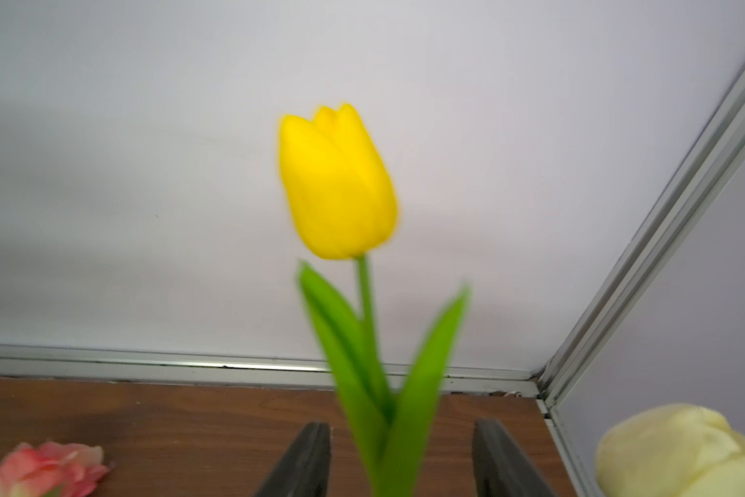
jaws-to-yellow tulip located at 678,468 translation (cm; positive means right and down and forward) = (8.7, 1.6, 0.4)
